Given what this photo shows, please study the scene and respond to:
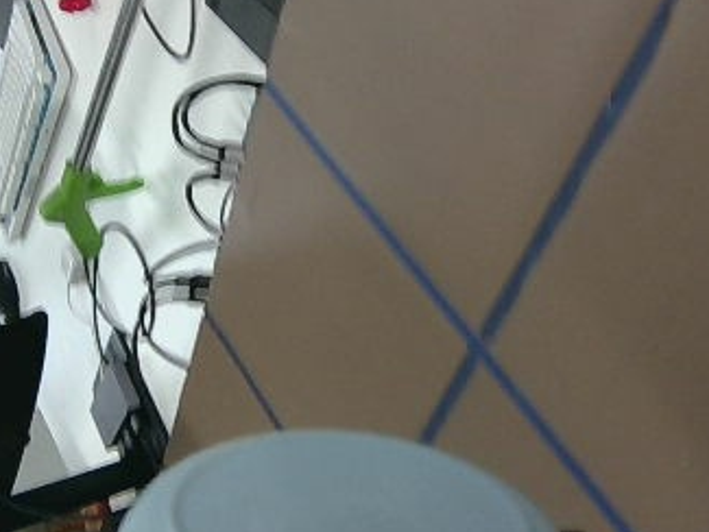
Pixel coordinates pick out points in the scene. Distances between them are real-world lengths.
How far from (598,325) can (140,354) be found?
746mm

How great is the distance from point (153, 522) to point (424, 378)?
1.658ft

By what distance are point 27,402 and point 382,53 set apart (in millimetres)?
698

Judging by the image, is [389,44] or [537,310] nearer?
[537,310]

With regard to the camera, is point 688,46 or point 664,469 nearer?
point 688,46

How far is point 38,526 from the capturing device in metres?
1.331

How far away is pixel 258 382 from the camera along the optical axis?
2.637 feet

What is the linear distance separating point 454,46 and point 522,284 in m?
0.128

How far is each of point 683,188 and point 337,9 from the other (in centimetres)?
24.6

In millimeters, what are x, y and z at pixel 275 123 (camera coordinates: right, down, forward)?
(-53, -97, 687)

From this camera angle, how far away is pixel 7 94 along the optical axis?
50.59 inches

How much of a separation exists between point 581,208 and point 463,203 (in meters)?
0.081

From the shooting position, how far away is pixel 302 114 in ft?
2.165

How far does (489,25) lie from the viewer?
50.7 cm

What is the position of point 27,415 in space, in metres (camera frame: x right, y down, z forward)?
(-0.370, 0.170, 1.127)

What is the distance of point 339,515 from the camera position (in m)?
0.130

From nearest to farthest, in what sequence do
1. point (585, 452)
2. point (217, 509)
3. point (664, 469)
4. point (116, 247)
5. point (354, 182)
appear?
point (217, 509) < point (664, 469) < point (585, 452) < point (354, 182) < point (116, 247)

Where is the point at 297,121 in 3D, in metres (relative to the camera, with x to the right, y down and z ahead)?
(-0.037, -0.096, 0.665)

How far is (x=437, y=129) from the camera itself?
55.8 cm

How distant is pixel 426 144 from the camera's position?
0.568 m

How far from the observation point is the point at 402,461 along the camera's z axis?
0.473 feet

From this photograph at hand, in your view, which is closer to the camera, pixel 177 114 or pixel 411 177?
pixel 411 177

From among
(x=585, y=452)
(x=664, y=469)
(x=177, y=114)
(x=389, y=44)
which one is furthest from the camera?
(x=177, y=114)
